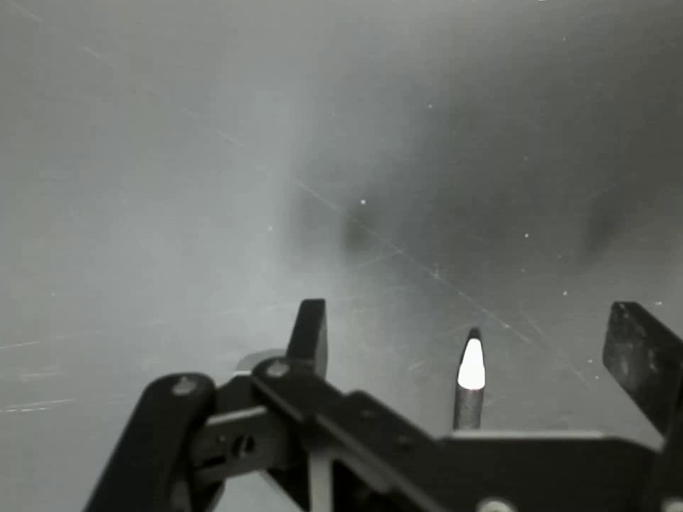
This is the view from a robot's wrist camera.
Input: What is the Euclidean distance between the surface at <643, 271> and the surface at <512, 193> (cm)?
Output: 6.2 centimetres
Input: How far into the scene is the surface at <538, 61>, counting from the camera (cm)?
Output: 18.5 centimetres
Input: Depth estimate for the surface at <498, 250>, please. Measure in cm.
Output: 20.3 centimetres
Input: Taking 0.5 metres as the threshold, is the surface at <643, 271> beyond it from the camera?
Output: no
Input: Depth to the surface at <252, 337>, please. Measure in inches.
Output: 8.7 inches
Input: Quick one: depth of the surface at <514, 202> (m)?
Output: 0.198 metres
